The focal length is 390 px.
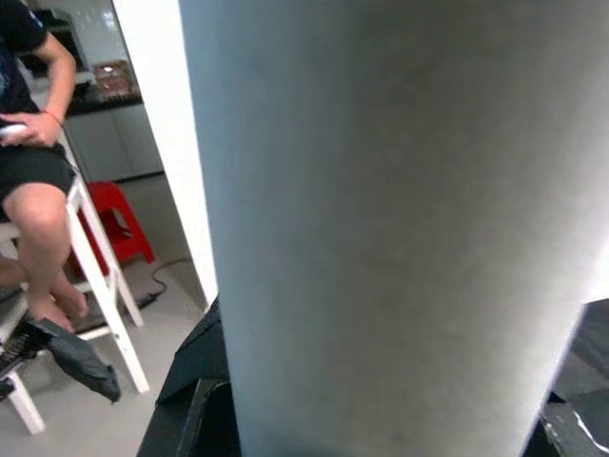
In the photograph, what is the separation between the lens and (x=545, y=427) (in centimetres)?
6.4

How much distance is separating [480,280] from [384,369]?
1.8cm

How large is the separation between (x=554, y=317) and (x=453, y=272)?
0.062 ft

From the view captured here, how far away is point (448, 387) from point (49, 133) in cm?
111.2

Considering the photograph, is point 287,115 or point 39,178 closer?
point 287,115

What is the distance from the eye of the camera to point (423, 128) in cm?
4.5

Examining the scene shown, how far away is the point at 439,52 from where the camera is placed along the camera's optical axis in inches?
1.71

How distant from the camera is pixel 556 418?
64 mm

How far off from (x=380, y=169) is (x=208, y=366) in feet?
0.151

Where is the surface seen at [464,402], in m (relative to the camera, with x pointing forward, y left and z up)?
(0.057, -0.023, -0.026)

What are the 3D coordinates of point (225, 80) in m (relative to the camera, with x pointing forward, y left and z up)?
(0.053, 0.011, 0.020)

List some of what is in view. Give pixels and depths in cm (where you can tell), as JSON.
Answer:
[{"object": "white stool", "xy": [112, 317]}, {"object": "red stool", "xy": [119, 224]}, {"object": "person", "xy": [32, 189], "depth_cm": 88.4}]

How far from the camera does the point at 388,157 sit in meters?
0.046

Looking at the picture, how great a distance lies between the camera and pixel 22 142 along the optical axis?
0.906m

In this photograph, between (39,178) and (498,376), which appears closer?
(498,376)

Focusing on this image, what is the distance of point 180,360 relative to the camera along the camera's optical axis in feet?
0.246

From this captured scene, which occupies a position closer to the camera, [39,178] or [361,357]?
[361,357]

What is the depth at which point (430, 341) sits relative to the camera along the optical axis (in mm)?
53
